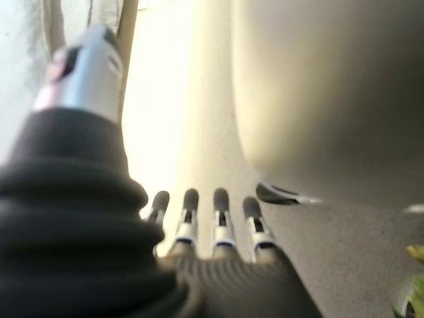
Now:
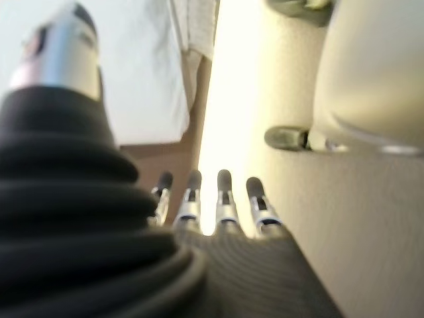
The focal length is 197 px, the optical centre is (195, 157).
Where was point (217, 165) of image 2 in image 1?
[145, 177]
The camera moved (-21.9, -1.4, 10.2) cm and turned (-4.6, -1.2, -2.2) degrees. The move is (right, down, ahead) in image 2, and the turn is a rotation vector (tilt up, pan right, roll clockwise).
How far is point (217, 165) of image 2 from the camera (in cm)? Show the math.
Match in image 1: (145, 177)
Lens distortion: small
Corrected for the turn = (145, 177) rotated by (4.6, 1.2, 2.2) degrees = (149, 159)
Disparity in x = 149 − 217 = -68 px
Pixels from centre = 149 − 195 = -46 px
Depth = (focal length × move right − pixels from centre × move ahead) ÷ disparity = (197 × (-21.9) − (-46) × 10.2) ÷ (-68) = (-4314.3 − (-469.2)) ÷ (-68) = -3845.1 ÷ (-68) = 56.5 cm
